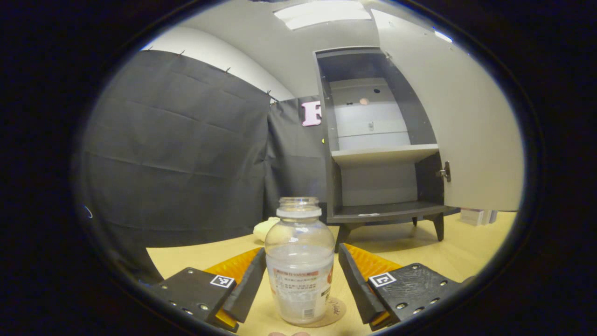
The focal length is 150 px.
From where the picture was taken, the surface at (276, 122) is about 137.6 centimeters away.
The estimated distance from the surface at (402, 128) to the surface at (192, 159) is 120.8 centimeters.
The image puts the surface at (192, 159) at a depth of 75.3 centimeters.
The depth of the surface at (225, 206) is 89.7 centimeters.
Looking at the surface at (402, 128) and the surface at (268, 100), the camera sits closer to the surface at (402, 128).
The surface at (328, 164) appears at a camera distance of 44.9 centimeters.
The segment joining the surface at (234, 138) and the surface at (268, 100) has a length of 83.4 centimeters.
